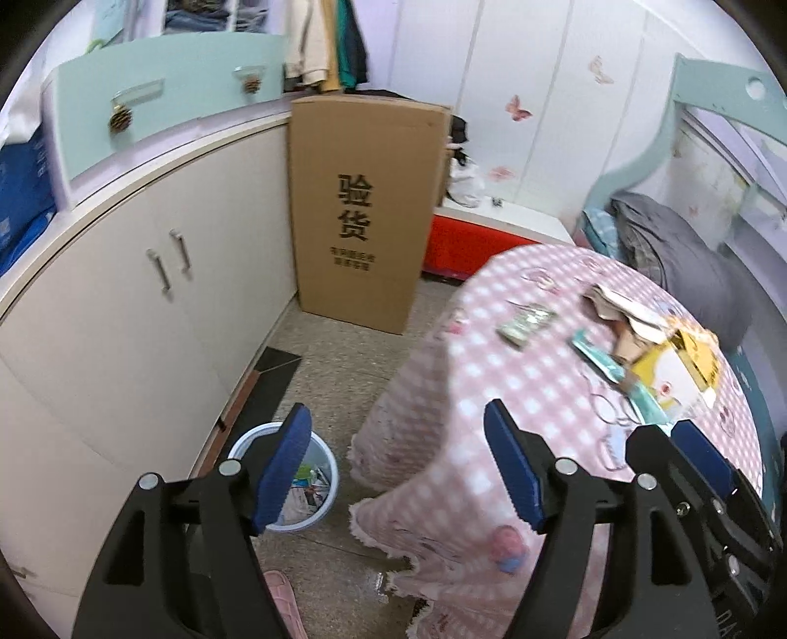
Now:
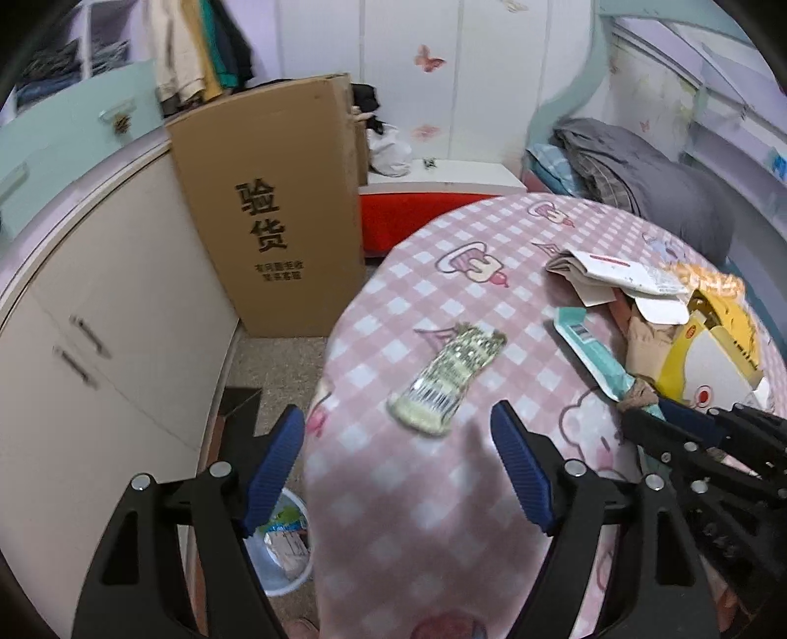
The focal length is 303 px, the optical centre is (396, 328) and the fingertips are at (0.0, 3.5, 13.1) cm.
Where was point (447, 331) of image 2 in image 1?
[524, 305]
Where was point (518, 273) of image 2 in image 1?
[564, 291]
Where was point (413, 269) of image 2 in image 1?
[507, 271]
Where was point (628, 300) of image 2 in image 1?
[627, 320]
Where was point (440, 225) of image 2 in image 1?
[521, 252]
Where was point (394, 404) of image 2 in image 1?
[499, 328]
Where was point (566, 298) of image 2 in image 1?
[590, 311]
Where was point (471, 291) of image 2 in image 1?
[538, 292]
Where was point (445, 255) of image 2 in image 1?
[524, 269]
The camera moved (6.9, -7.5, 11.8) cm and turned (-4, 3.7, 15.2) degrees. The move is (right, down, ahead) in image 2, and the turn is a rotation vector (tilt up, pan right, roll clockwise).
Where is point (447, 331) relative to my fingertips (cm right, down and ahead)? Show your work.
In image 1: (524, 305)
Lens distortion: too large to triangulate
Depth by eye ~ 17.4 cm
Right of the camera = (x - centre x) * depth / focal length = (447 - 396) * 17.4 / 303 = 2.9 cm
Down from the camera = (y - centre y) * depth / focal length = (331 - 328) * 17.4 / 303 = 0.2 cm
From the fingertips = (right, down, depth) - fingertips = (2.9, 0.2, 17.4) - (0.0, 3.5, 13.1) = (2.9, -3.3, 4.3) cm
Between the fingers? no
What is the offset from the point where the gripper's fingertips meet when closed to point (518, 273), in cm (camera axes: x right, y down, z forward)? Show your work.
In image 1: (564, 291)
Lens distortion: too large to triangulate
Depth by eye ~ 20.8 cm
Right of the camera ~ 9.0 cm
Down from the camera ~ -4.1 cm
From the fingertips = (right, down, depth) - fingertips = (9.0, -4.1, 20.8) - (0.0, 3.5, 13.1) = (9.0, -7.6, 7.7) cm
Between the fingers? no
